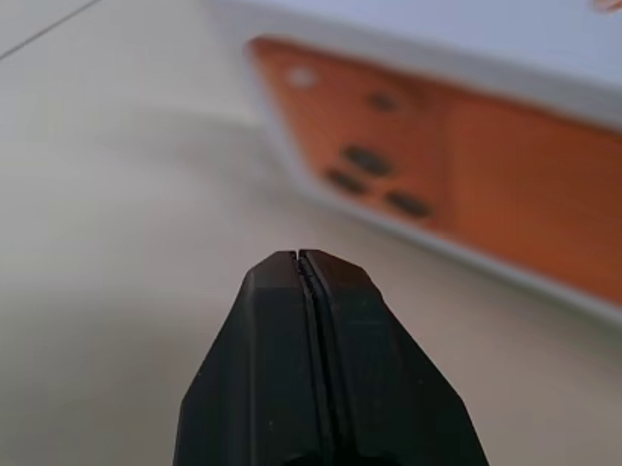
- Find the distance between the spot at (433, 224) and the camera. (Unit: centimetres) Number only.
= 16.0
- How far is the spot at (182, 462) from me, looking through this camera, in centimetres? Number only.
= 6.1
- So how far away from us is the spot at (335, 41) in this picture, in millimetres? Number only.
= 122
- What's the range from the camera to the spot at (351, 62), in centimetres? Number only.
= 12.5
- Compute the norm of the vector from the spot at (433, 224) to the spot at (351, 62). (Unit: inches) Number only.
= 2.1
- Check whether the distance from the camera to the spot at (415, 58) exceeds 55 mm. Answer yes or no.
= Yes
